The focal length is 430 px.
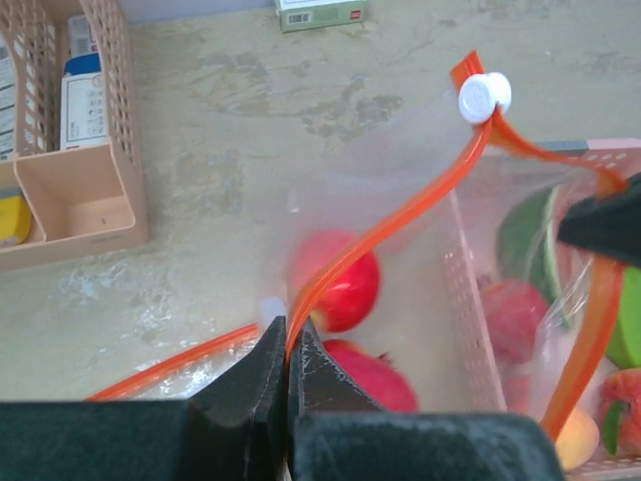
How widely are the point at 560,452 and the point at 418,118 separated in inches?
14.44

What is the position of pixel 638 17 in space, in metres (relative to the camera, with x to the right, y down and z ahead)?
(0.440, -0.307, 0.595)

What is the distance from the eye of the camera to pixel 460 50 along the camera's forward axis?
1.825 ft

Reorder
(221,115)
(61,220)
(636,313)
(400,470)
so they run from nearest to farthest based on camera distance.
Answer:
1. (400,470)
2. (636,313)
3. (61,220)
4. (221,115)

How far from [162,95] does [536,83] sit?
1.527ft

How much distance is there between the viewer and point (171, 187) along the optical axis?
46.1cm

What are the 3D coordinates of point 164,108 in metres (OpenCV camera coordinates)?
(-0.185, -0.156, 0.501)

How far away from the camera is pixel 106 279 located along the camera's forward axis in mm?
418

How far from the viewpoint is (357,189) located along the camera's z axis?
0.469 metres

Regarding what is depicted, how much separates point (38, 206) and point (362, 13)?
444mm

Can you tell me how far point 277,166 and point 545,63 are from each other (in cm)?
38.0

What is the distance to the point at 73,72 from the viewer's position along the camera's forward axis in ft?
1.544

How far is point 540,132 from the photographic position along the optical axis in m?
0.512

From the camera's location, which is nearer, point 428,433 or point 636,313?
point 428,433

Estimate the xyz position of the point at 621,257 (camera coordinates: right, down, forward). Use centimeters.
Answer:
(12.9, 0.7, 18.0)

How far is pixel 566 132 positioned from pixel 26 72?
1.965ft

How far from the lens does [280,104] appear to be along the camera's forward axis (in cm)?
51.1

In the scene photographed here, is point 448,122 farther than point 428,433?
Yes

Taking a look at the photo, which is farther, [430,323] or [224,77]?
[224,77]

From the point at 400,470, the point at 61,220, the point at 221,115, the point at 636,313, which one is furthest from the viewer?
the point at 221,115

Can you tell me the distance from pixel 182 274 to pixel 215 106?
0.688 ft

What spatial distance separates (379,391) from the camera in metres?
0.241

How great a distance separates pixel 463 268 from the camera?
36.9 centimetres
